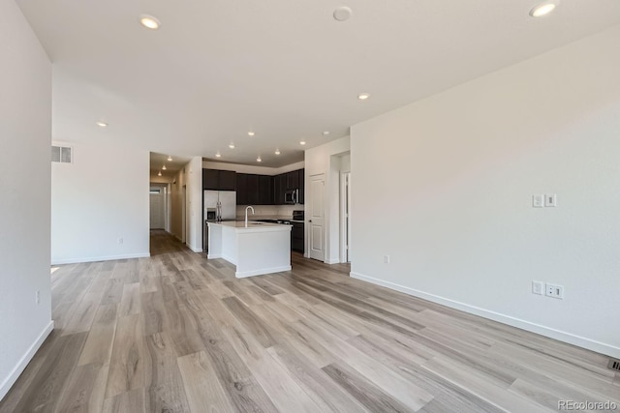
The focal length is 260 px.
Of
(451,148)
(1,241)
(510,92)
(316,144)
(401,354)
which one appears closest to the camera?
(1,241)

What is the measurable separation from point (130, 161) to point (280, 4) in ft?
20.0

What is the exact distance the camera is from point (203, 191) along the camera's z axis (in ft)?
23.3

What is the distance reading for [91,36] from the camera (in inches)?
84.2

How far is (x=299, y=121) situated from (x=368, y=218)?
1.96 m

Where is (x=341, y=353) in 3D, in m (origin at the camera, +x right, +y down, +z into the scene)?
(0.26, 1.23, 2.14)

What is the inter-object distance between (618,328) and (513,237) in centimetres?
96

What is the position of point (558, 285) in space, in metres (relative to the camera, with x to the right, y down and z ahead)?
(2.28, 0.73, 2.36)

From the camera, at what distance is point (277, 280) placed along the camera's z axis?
4359 mm

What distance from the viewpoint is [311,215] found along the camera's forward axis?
20.2 feet

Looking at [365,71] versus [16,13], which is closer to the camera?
[16,13]

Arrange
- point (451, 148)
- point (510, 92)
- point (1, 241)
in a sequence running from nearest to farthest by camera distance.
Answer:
point (1, 241), point (510, 92), point (451, 148)

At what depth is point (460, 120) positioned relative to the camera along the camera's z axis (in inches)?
119

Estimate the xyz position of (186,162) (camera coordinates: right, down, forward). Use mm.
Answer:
(-3864, -1394, 8031)

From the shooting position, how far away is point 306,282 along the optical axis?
164 inches

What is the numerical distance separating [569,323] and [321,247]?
4.13 metres

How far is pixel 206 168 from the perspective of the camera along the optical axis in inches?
288

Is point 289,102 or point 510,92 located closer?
point 510,92

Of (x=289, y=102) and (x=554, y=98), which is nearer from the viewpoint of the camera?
(x=554, y=98)

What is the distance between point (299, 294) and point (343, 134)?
3.10 metres

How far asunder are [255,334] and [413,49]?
9.99 ft

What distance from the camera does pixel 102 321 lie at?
2.76m

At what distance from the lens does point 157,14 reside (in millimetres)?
1893
